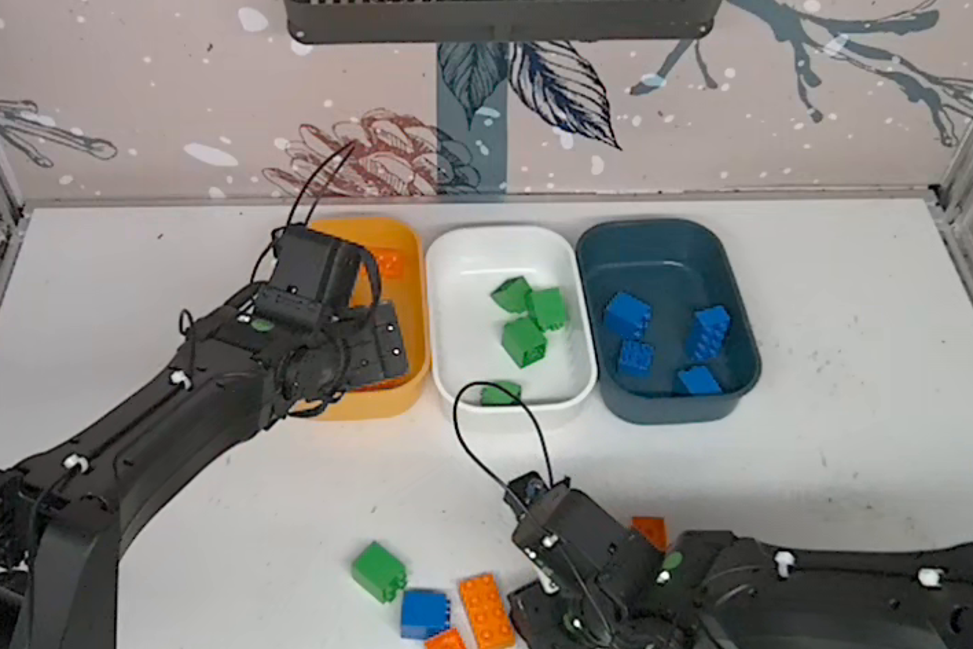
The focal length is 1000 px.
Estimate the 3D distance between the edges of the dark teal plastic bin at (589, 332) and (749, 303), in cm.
17.0
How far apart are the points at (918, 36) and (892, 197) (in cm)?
23.4
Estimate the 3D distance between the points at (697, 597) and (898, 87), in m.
0.783
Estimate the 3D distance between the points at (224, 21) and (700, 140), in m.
0.582
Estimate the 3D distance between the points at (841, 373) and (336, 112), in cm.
64.0
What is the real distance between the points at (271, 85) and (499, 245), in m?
0.323
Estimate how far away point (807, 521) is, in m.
0.967
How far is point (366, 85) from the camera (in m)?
1.157
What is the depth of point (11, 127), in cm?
119.1
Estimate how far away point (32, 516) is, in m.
0.506
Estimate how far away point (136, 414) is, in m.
0.563
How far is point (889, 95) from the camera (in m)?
1.170
